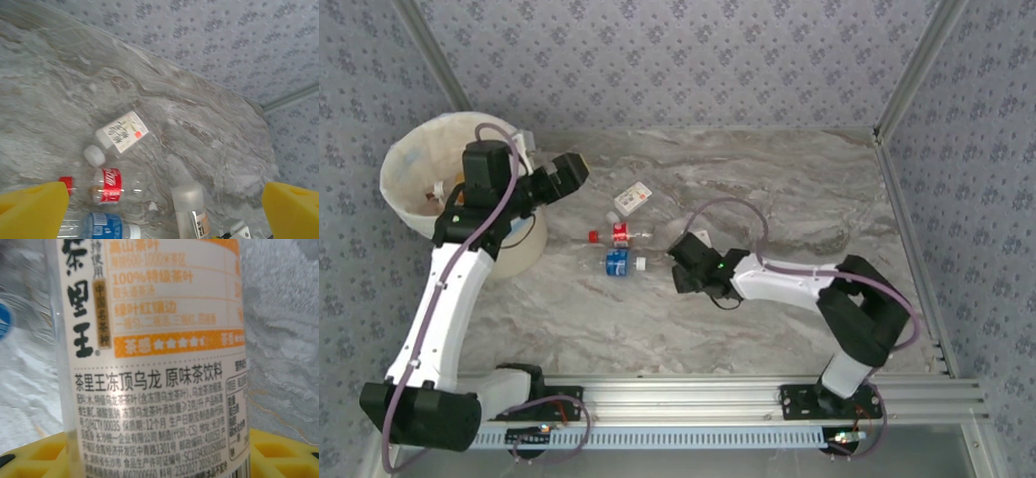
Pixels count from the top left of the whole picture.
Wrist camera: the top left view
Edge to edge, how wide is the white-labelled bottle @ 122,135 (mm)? About 59 mm.
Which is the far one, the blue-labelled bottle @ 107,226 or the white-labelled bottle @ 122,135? The white-labelled bottle.
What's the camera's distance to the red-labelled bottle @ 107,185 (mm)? About 315 mm.
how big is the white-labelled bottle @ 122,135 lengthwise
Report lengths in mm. About 91 mm.
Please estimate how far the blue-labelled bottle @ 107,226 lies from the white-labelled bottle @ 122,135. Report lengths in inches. About 6 in.
